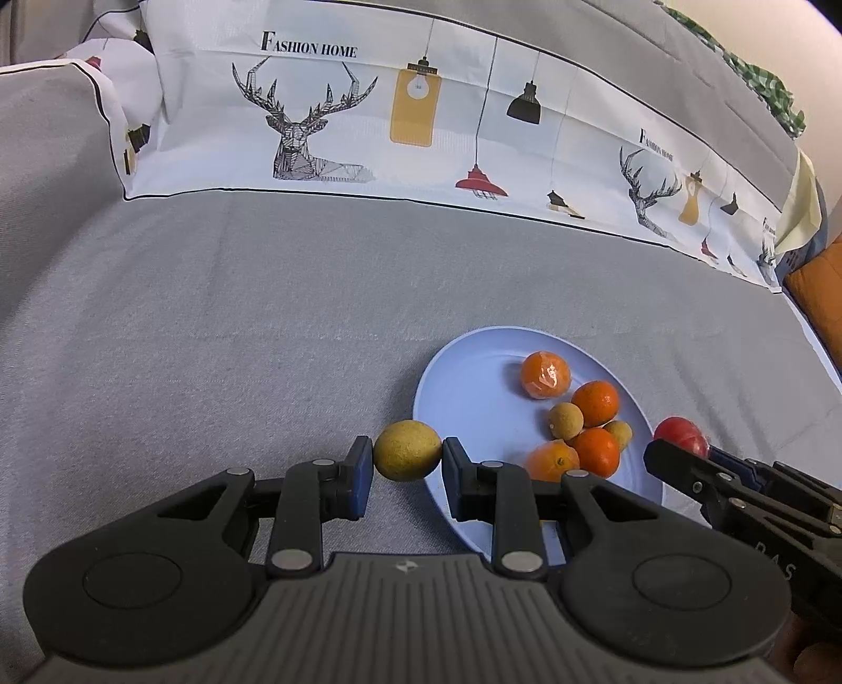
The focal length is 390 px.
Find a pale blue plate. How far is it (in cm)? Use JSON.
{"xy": [463, 384], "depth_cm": 27.8}
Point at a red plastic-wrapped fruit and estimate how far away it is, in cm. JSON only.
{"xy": [682, 434], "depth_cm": 16.0}
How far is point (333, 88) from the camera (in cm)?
42.3
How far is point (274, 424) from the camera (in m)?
0.227
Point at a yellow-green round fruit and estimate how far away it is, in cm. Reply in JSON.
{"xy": [408, 450], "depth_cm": 13.8}
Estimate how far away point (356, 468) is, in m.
0.109
